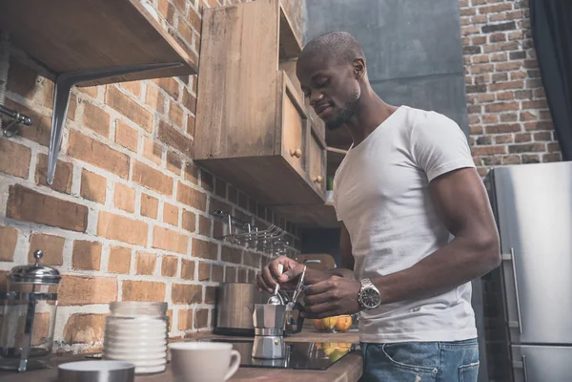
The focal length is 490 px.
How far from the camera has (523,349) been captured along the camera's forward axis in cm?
263

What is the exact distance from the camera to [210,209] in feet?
6.11

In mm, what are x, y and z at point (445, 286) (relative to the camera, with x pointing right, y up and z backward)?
(368, -221, -1130)

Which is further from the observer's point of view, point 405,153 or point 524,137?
point 524,137

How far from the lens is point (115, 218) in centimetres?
127

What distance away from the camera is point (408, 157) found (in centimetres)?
126

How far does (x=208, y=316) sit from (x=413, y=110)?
3.47 feet

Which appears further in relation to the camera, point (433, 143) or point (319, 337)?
point (319, 337)

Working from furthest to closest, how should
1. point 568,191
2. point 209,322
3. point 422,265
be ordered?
point 568,191
point 209,322
point 422,265

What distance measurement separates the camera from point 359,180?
4.40ft

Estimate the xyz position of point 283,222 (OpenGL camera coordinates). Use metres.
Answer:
(-0.01, -0.19, -2.94)

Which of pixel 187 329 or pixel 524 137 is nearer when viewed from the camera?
pixel 187 329

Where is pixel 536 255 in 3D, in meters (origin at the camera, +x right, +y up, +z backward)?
(1.38, -0.36, -2.71)

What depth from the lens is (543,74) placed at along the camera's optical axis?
3395 millimetres

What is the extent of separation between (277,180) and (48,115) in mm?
1056

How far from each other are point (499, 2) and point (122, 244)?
3.45 m

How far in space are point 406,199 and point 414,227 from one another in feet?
0.25

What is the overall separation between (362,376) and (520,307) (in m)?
1.74

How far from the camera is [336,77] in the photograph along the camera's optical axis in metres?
1.45

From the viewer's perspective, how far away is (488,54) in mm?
3584

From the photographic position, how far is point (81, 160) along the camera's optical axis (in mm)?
1162

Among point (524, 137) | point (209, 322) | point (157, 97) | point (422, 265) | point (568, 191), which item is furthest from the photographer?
point (524, 137)

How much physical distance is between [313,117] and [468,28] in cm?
190
